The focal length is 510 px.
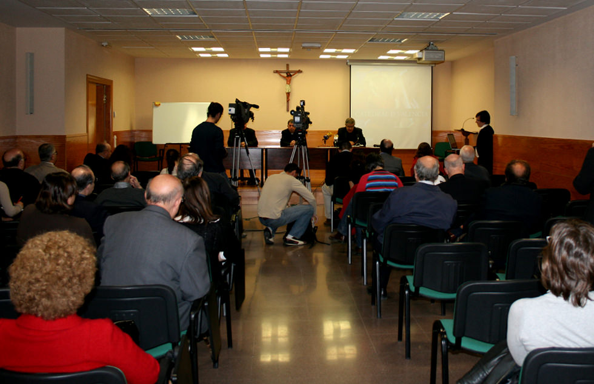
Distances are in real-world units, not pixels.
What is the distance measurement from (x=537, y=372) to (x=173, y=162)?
4.82 metres

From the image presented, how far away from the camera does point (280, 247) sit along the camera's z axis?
6254 millimetres

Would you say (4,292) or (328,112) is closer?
(4,292)

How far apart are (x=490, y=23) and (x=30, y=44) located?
25.5 feet

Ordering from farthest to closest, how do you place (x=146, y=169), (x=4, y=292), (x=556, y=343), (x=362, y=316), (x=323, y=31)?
(x=146, y=169), (x=323, y=31), (x=362, y=316), (x=4, y=292), (x=556, y=343)

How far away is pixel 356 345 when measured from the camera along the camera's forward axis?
344 cm

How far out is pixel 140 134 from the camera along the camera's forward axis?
12945mm

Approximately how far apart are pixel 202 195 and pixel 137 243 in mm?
978

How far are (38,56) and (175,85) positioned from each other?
172 inches

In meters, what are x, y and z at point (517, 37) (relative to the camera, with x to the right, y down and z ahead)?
(3.98, -2.78, 9.14)

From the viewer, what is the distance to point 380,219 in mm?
3971

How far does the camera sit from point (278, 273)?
5.17 m

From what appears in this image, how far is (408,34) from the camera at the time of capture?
30.0 feet

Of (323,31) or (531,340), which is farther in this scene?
(323,31)

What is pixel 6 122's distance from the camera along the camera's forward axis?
8500 millimetres

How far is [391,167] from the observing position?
687 centimetres

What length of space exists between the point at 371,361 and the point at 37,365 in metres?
2.22

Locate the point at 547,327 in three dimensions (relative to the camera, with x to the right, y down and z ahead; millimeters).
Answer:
(809, 439, 1641)

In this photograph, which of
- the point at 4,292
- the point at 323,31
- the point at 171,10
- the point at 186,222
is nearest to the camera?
the point at 4,292

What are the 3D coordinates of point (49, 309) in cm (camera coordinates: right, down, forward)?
(-69, 33, 141)

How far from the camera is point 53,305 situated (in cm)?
141

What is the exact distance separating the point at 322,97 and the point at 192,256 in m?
11.2
